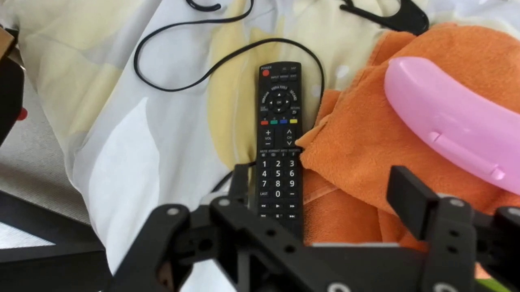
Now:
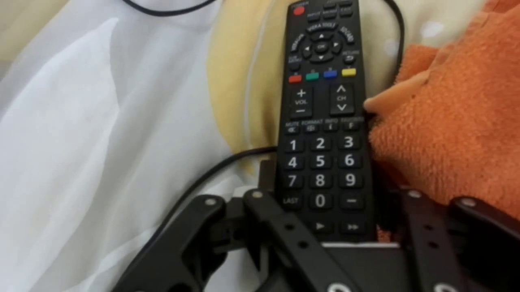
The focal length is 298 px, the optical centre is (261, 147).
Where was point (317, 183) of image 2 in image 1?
[276, 185]
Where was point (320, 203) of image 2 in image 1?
[277, 195]
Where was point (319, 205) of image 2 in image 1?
[277, 195]
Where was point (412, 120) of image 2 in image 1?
[316, 151]
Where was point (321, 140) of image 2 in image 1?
[278, 162]
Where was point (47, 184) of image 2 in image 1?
[130, 203]
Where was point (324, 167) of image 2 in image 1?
[280, 176]
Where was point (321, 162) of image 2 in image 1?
[278, 174]
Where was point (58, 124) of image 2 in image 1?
[127, 168]
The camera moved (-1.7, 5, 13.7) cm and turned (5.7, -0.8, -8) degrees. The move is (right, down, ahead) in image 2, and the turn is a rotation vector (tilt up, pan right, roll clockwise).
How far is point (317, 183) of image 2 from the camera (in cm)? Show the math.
In image 1: (276, 185)
Lens distortion: small
Without the rotation = (276, 185) rotated by (-5.7, 0.8, 8) degrees = (273, 218)
Disparity in x = 273 - 317 = -44 px
Pixels from centre = 273 - 261 = 12 px
Depth = (focal length * move right - pixels from centre * move ahead) / disparity = (298 * (-1.7) - 12 * 13.7) / (-44) = (-506.6 - 164.4) / (-44) = -671 / (-44) = 15.2 cm
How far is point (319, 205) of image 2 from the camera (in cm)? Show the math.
In image 1: (277, 195)
Lens distortion: small
Without the rotation = (277, 195) rotated by (-5.7, 0.8, 8) degrees = (272, 228)
Disparity in x = 272 - 319 = -47 px
Pixels from centre = 272 - 261 = 11 px
Depth = (focal length * move right - pixels from centre * move ahead) / disparity = (298 * (-1.7) - 11 * 13.7) / (-47) = (-506.6 - 150.7) / (-47) = -657.3 / (-47) = 14.0 cm
